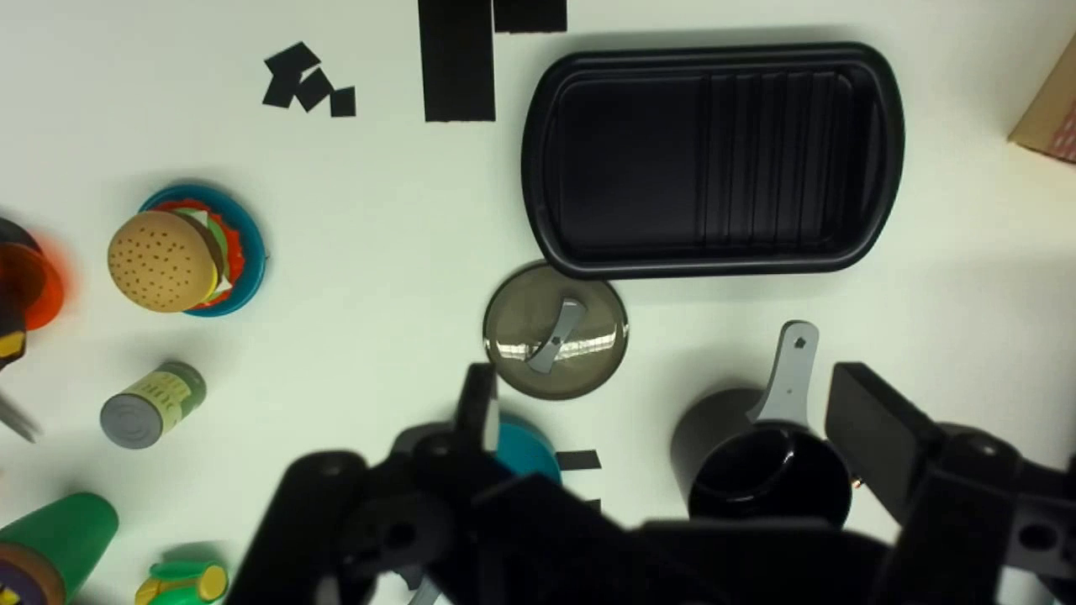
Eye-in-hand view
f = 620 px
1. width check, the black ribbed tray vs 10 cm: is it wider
Yes.
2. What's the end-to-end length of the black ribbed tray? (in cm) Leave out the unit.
25.5
